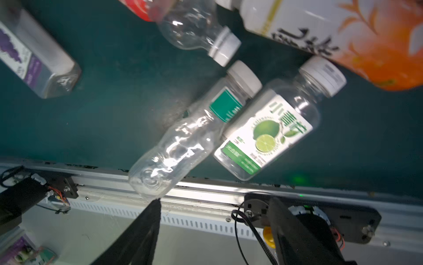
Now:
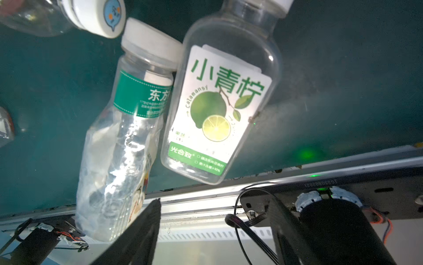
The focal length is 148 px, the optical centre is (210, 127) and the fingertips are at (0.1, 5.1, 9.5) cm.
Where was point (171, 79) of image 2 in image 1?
[244, 102]
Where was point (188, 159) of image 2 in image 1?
[235, 157]
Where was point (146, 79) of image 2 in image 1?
[236, 98]
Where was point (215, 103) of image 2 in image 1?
[273, 128]
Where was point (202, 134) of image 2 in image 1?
[254, 144]
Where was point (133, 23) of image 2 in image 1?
[242, 64]
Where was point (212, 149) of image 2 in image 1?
[255, 155]
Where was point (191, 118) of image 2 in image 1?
[252, 131]
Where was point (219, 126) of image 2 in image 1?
[268, 142]
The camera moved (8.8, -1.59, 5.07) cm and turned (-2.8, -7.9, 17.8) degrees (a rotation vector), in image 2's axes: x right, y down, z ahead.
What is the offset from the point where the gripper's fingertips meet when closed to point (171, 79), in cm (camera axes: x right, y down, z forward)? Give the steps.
In image 1: (244, 102)
Lens distortion: small
Corrected for the turn = (244, 102) rotated by (2.8, 7.9, -17.8) degrees = (255, 81)
Parallax in x = 255 − 171 = 84 px
Pixels from centre = 255 − 210 = 45 px
Depth = (focal length × move right − pixels from centre × move ahead) / parallax = (148 × 8.8 − 45 × 5.07) / 84 = (1302.4 − 228.15) / 84 = 1074.25 / 84 = 12.8 cm
Right of the camera ≈ -3.4 cm
Down from the camera ≈ -3.8 cm
From the fingertips = (right, down, depth) − fingertips = (-3.4, -3.8, 12.8) − (0.1, 5.1, 9.5) = (-3.5, -8.9, 3.3) cm
Between the fingers? no
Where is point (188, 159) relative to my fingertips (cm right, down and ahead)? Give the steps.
In image 1: (235, 157)
Lens distortion: small
Corrected for the turn = (235, 157) rotated by (2.8, 7.9, -17.8) degrees = (263, 138)
Parallax in x = 263 − 188 = 75 px
Pixels from centre = 263 − 210 = 53 px
Depth = (focal length × move right − pixels from centre × move ahead) / parallax = (148 × 8.8 − 53 × 5.07) / 75 = (1302.4 − 268.71) / 75 = 1033.69 / 75 = 13.8 cm
Right of the camera ≈ -2.0 cm
Down from the camera ≈ 2.8 cm
From the fingertips = (right, down, depth) − fingertips = (-2.0, 2.8, 13.8) − (0.1, 5.1, 9.5) = (-2.1, -2.3, 4.3) cm
Between the fingers? no
